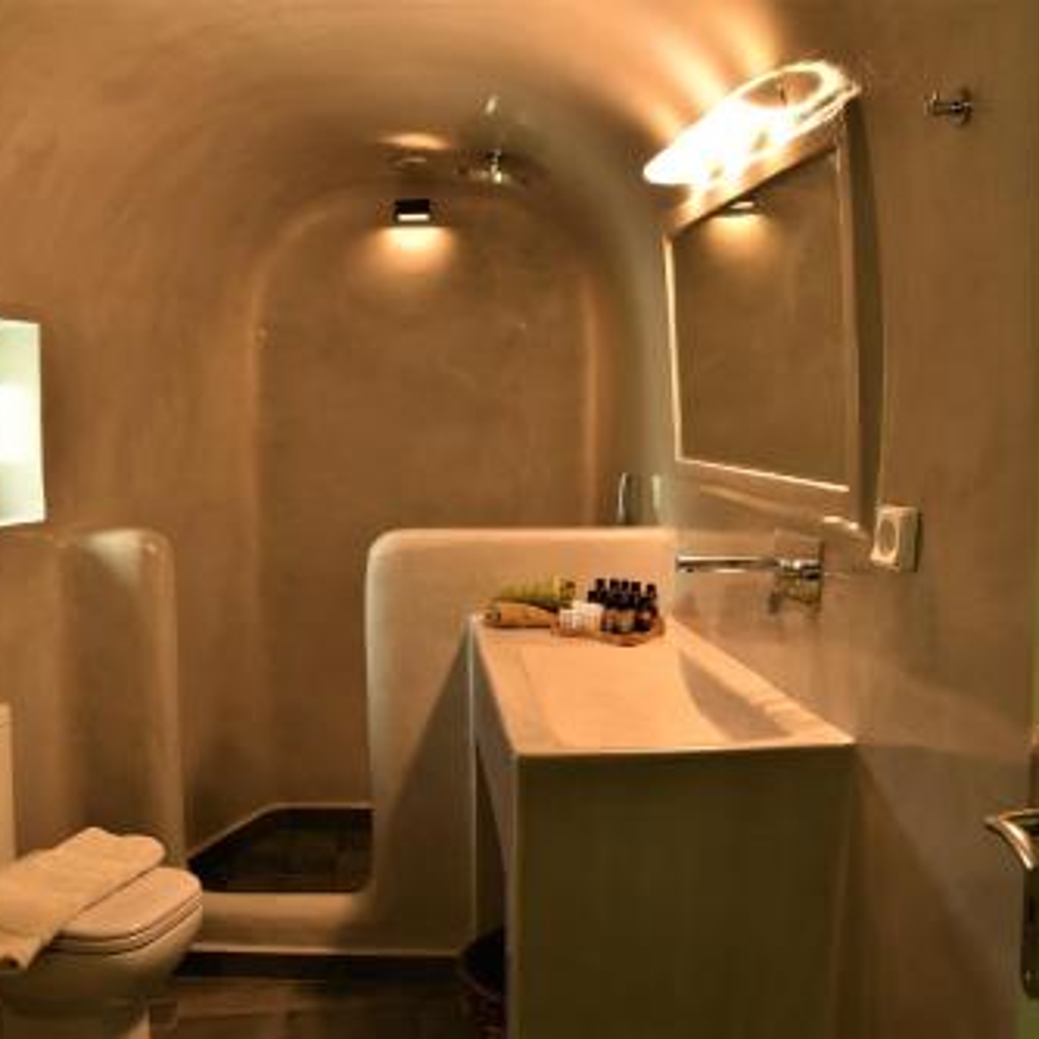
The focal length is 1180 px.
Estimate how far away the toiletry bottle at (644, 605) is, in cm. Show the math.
Opposite edges: (645, 584), (646, 633)
Real size ≈ 11.4 cm
Apparent size = √((646 - 645)² + (633 - 584)²) = 49 px
Depth = focal length × real size / apparent size = 1180 × 11.4 / 49 = 274.5 cm
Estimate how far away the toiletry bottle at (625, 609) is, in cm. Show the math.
Opposite edges: (624, 589), (624, 634)
Real size ≈ 10.2 cm
Apparent size = 634 - 589 = 45 px
Depth = focal length × real size / apparent size = 1180 × 10.2 / 45 = 267.5 cm
